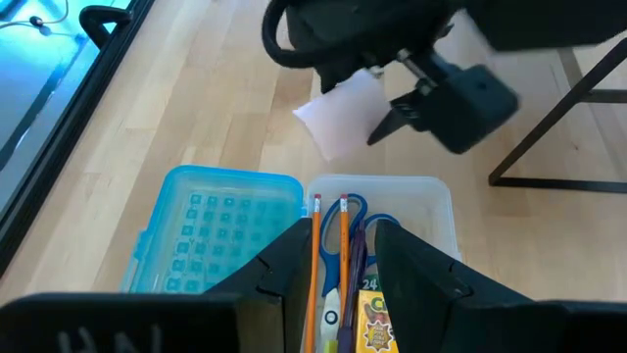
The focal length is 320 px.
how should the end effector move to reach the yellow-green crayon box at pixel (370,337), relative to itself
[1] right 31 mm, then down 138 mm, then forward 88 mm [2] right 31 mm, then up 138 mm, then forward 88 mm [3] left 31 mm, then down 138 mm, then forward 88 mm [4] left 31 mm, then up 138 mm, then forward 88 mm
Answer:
1
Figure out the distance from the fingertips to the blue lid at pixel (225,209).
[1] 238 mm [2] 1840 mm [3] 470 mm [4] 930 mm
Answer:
1
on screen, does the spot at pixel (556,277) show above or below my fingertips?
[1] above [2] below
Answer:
2
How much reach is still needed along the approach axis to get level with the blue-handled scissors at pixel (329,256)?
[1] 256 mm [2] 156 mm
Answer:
2
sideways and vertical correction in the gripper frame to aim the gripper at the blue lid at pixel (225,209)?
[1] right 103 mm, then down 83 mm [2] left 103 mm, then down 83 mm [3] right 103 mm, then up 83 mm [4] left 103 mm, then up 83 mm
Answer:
2
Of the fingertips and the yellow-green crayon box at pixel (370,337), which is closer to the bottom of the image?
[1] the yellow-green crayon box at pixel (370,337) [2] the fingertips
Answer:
1
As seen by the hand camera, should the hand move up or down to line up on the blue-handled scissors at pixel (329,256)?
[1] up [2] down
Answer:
2
